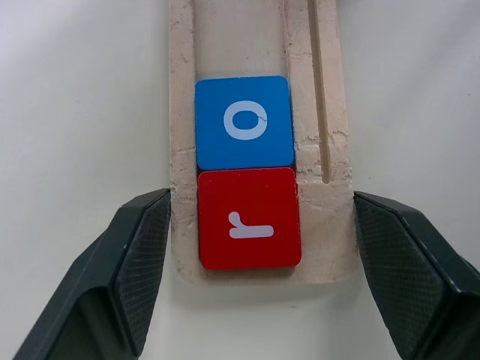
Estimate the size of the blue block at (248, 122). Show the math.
Physical size ≈ 3.3 cm
Opposite edges: (196, 125), (290, 120)
Size in the image = √((290 - 196)² + (125 - 120)²) = 94 px
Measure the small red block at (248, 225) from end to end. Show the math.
Physical size ≈ 3.2 cm
Opposite edges: (246, 169), (251, 268)
Size in the image = √((251 - 246)² + (268 - 169)²) = 99 px
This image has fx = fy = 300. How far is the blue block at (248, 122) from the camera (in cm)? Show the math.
Distance from the camera = focal length × physical size / size in the image = 300 × 3.3 / 94 = 10.5 cm
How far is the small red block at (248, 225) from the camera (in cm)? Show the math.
Distance from the camera = focal length × physical size / size in the image = 300 × 3.2 / 99 = 9.7 cm
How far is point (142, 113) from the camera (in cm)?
13.1
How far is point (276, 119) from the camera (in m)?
0.101
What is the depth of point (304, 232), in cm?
10.2
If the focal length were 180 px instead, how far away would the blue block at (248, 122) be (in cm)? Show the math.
Distance from the camera = focal length × physical size / size in the image = 180 × 3.3 / 94 = 6.3 cm
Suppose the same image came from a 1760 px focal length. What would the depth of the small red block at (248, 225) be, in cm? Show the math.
Distance from the camera = focal length × physical size / size in the image = 1760 × 3.2 / 99 = 56.9 cm
